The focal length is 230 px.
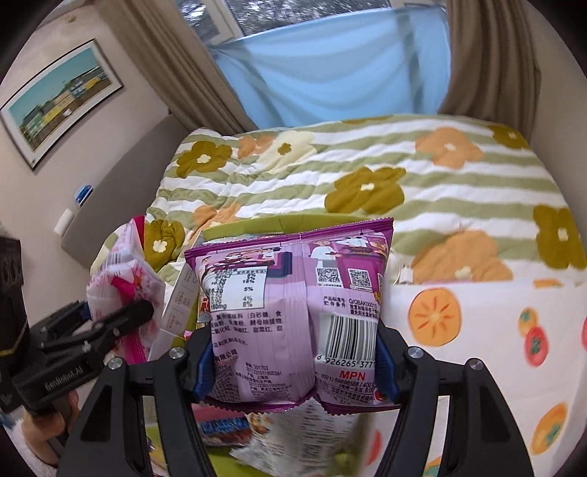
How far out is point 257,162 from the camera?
905mm

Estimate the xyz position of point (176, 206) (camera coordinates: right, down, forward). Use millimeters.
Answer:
(-482, -183, 828)

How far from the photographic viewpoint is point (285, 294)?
3.24 inches

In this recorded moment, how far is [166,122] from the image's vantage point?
1.035m

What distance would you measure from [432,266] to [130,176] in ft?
4.273

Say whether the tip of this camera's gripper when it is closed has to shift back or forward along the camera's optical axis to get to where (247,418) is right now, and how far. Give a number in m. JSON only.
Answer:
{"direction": "forward", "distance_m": 0.047}

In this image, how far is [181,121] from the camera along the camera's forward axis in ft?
3.597

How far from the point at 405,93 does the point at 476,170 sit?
68.5 centimetres

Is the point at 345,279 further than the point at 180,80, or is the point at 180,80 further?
the point at 180,80

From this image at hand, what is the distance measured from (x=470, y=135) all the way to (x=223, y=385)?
1007 millimetres

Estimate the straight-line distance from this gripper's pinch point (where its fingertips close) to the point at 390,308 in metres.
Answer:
0.185

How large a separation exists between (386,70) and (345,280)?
4.105ft

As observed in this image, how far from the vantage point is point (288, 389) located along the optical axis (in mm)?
80

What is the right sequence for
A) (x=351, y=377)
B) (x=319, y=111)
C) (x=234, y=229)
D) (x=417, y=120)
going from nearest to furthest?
(x=351, y=377), (x=234, y=229), (x=417, y=120), (x=319, y=111)

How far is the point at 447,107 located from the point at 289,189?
893mm

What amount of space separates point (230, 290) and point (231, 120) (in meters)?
1.380

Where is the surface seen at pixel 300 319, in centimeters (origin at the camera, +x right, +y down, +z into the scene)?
(0.3, 2.5, 7.8)

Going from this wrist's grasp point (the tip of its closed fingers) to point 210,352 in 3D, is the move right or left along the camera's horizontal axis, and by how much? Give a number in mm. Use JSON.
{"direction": "left", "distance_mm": 35}

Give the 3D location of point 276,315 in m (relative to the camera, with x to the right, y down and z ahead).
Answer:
(-0.006, 0.024, 0.079)

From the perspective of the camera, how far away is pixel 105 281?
0.461 feet

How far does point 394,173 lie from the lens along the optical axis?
2.023 feet

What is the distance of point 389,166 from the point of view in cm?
64.5

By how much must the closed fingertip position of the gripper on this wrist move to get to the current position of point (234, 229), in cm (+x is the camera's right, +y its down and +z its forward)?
(-7.5, -6.3, 15.0)

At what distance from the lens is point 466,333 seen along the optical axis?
0.201 metres

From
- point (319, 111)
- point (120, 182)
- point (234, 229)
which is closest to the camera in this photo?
point (234, 229)

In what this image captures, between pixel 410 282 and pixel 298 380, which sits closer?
pixel 298 380

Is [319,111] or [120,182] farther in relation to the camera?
[319,111]
